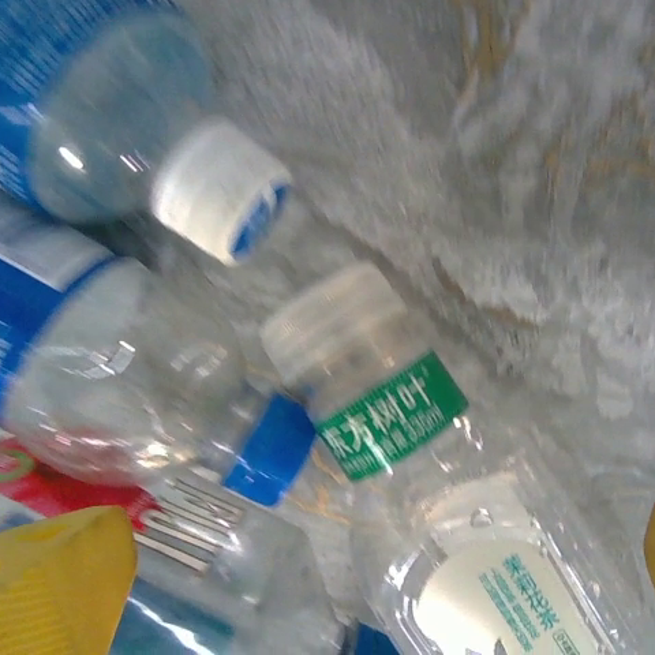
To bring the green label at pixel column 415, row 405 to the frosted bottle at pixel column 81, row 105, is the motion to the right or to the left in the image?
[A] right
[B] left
B
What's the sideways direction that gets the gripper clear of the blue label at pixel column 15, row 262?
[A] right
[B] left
A
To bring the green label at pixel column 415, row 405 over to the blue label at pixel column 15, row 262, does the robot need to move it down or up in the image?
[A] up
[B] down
A
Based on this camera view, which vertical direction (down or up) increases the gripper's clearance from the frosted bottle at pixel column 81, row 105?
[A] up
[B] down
B
